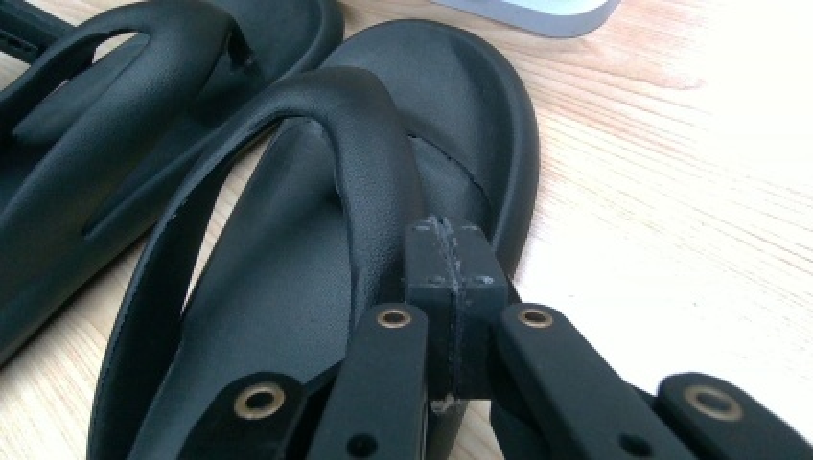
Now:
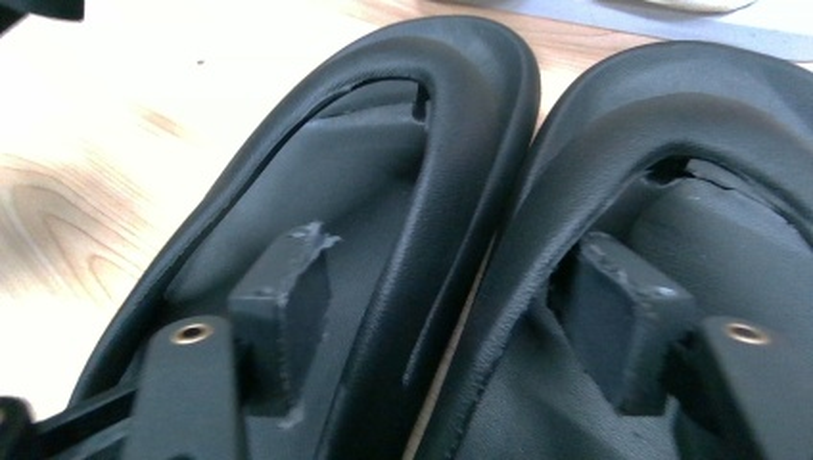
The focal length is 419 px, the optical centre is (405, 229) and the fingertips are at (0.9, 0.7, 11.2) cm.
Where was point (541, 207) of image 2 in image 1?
[218, 139]
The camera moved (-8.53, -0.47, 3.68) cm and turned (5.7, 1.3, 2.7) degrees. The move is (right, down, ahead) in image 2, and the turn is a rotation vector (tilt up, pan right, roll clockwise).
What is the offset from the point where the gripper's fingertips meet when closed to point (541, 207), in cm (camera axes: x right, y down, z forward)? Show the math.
Same point in image 1: (218, 139)
Lens distortion: small
Corrected for the turn = (218, 139) rotated by (-5.7, -1.3, -2.7) degrees = (206, 190)
Disparity in x = 206 − 541 = -335 px
Pixels from centre = 206 − 405 = -199 px
Depth = (focal length × move right − pixels from centre × move ahead) ÷ disparity = (419 × (-8.53) − (-199) × 3.68) ÷ (-335) = (-3574.07 − (-732.32)) ÷ (-335) = -2841.75 ÷ (-335) = 8.5 cm
Right of the camera = (x − centre x) × depth ÷ focal length = (541 − 405) × 8.5 ÷ 419 = 2.8 cm
Down from the camera = (y − centre y) × depth ÷ focal length = (207 − 229) × 8.5 ÷ 419 = -0.4 cm
From the fingertips = (right, down, depth) − fingertips = (2.8, -0.4, 8.5) − (0.9, 0.7, 11.2) = (1.9, -1.1, -2.7) cm
Between the fingers? no
